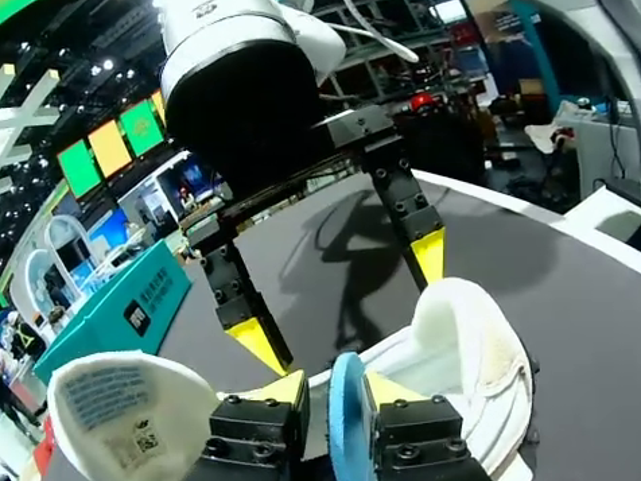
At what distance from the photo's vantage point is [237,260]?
0.159 meters

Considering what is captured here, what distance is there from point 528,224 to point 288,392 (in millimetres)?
334

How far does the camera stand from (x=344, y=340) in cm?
26.7

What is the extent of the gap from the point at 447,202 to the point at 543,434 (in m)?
0.390

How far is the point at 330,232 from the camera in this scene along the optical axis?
54.5cm

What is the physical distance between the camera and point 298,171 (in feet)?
0.495

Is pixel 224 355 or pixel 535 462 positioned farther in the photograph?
pixel 224 355

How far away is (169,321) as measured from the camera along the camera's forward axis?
51.7cm

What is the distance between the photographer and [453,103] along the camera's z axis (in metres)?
2.198

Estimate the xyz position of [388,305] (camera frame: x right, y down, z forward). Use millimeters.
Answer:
(70, 66, 284)

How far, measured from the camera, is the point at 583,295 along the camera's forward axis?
0.524ft

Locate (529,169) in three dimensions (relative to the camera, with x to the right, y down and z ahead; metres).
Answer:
(1.822, -0.690, 1.975)

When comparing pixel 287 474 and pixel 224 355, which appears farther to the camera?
pixel 224 355

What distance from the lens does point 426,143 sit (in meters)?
1.851

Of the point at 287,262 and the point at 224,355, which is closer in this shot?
the point at 224,355

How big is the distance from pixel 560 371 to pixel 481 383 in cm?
13.6

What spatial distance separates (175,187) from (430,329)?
680.3 cm
